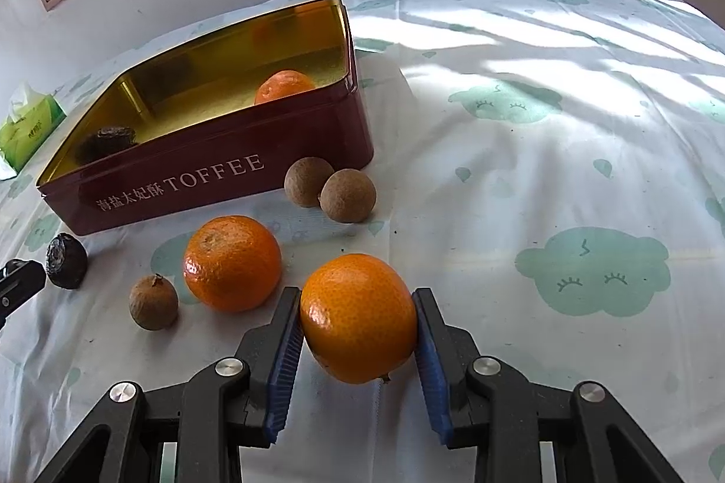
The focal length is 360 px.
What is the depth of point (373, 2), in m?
0.39
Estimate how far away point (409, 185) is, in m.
0.17
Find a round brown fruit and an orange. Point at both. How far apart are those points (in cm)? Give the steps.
Round brown fruit: pixel (347, 197), depth: about 15.4 cm
Orange: pixel (357, 309), depth: about 9.6 cm
Offset across the image: about 3.2 cm
Depth offset = 15.4 - 9.6 = 5.8 cm
Distance = sqrt(offset across the image^2 + depth offset^2) = sqrt(3.2^2 + 5.8^2) = 6.6 cm
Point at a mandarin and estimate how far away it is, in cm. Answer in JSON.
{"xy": [285, 82], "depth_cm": 20.1}
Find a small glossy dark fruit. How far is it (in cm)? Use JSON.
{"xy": [65, 266], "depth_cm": 16.9}
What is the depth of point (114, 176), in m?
0.18
